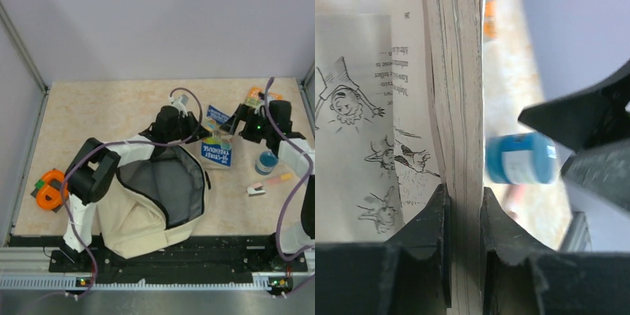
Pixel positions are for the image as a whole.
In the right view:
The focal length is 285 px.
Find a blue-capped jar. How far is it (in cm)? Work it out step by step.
Position in the image: (518, 159)
Opposite edges: (520, 134), (521, 184)
Size in the image = sqrt((521 - 520)**2 + (184 - 134)**2) = 50 px
Real size ~ 6.1 cm
Depth = focal length * real size / size in the image = 285 * 6.1 / 50 = 34.8 cm
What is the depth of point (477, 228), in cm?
11.4
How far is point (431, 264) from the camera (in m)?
0.06
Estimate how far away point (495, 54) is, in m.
0.41
